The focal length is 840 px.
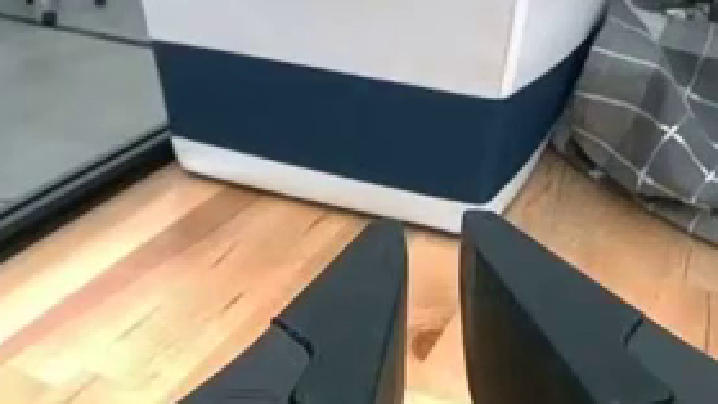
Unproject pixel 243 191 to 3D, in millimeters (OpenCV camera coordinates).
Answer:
(-75, -8, 542)

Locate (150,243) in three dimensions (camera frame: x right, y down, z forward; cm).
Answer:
(-11.9, 2.3, 48.3)

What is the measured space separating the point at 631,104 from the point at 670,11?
8.4 cm

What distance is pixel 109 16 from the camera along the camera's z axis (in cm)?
420.1

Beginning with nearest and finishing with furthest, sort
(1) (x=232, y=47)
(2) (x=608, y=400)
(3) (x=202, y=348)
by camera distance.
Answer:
(2) (x=608, y=400)
(3) (x=202, y=348)
(1) (x=232, y=47)

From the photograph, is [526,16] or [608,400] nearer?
[608,400]

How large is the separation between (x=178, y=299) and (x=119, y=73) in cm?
326.8

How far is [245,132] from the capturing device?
51.5 cm

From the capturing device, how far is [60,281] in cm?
44.7

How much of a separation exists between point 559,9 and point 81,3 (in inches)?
168.89

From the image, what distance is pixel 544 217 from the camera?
1.674ft

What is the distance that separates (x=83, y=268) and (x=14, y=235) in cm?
5.1

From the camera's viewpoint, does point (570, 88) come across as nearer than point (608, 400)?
No

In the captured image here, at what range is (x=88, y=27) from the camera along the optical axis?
4086 mm

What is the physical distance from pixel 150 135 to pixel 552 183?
0.896ft

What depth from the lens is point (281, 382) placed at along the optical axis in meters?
0.07

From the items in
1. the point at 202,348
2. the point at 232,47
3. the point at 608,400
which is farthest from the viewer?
the point at 232,47

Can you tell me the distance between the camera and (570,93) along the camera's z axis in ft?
1.83

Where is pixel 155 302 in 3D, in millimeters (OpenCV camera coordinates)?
(-104, 50, 434)

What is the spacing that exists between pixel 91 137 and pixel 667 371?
3.03 m

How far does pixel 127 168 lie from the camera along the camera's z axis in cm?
54.9

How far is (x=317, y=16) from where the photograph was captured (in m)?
0.45
